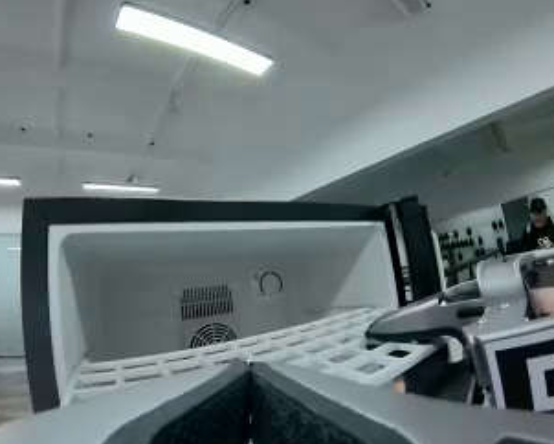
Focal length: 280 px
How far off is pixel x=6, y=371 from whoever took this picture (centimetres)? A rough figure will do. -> 270 centimetres from the camera.
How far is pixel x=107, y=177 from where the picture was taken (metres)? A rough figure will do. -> Its depth is about 4.79 metres.
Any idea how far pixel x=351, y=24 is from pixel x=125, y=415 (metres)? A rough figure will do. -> Somewhere around 3.51 metres.
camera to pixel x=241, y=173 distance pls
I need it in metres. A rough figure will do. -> It's 4.48 metres away.
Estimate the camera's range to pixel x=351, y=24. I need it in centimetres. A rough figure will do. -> Around 265 centimetres.
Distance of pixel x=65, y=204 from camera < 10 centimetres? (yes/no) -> no
